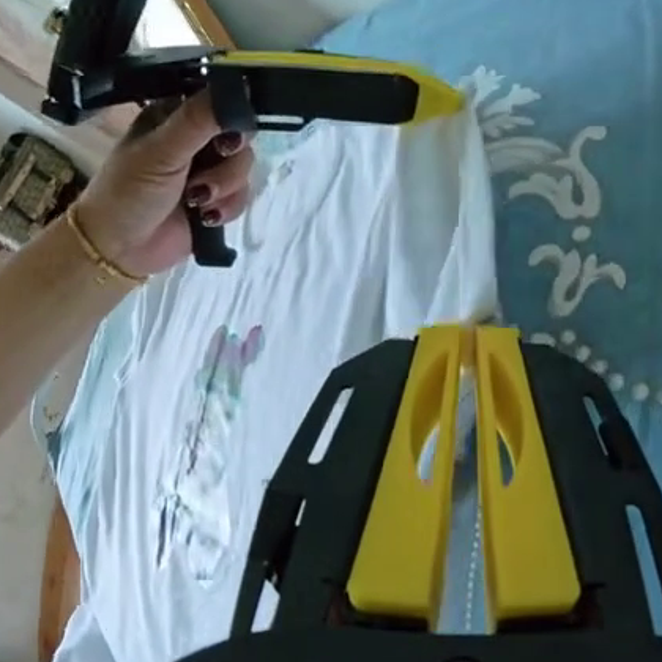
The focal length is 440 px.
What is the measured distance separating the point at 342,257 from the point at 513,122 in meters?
0.17

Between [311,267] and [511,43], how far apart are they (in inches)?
10.55

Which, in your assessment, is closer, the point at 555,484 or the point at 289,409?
the point at 555,484

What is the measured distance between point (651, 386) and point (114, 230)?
273 mm

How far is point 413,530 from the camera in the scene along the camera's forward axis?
6.7cm

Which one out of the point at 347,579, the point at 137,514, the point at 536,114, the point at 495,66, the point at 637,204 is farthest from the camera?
the point at 137,514

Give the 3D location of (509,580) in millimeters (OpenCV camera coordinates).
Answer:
(25, 38, 56)

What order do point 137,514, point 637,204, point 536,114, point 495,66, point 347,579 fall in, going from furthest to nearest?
1. point 137,514
2. point 495,66
3. point 536,114
4. point 637,204
5. point 347,579

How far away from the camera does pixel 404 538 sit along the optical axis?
6.6 cm

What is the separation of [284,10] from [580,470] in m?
0.91

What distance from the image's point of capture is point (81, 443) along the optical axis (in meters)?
0.85

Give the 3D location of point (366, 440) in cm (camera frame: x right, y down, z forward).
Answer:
(0.6, 2.1, 8.4)

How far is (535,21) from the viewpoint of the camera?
1.001 feet

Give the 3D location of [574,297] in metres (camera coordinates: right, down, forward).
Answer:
(0.122, -0.018, 0.199)

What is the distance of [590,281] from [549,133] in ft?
0.40

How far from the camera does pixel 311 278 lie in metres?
0.39

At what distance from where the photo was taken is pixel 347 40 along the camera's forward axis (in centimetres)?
60.7

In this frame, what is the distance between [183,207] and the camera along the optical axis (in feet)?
0.80

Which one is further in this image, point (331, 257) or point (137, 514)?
point (137, 514)

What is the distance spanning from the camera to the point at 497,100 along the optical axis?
0.30 meters

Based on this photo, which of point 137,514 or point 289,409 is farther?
point 137,514

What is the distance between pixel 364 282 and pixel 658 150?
21.8 cm

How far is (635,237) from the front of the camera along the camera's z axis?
181 mm
